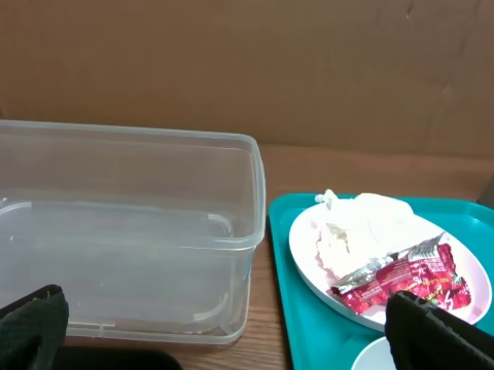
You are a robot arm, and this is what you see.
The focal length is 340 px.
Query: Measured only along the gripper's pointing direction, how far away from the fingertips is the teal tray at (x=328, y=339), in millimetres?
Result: 118 millimetres
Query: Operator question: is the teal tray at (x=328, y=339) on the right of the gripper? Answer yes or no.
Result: yes
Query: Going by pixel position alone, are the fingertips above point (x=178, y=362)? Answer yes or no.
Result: yes
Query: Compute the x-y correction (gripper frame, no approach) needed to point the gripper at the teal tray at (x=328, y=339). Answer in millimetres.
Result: right by 82 millimetres, down by 159 millimetres
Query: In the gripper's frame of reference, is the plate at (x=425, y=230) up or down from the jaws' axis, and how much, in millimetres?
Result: down by 136 millimetres
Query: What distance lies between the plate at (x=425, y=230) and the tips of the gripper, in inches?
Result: 14.0 inches
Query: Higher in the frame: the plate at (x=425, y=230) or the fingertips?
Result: the plate at (x=425, y=230)
